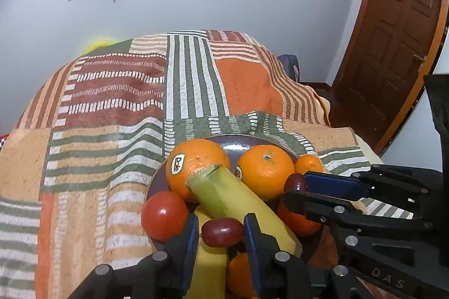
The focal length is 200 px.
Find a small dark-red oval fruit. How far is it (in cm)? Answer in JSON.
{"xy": [225, 232], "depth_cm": 11.7}
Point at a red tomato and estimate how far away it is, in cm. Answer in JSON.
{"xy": [165, 212], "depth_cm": 15.5}
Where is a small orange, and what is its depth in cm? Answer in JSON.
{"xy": [265, 166], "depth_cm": 18.7}
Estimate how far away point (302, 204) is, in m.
0.126
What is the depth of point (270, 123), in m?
0.331
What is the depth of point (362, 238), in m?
0.076
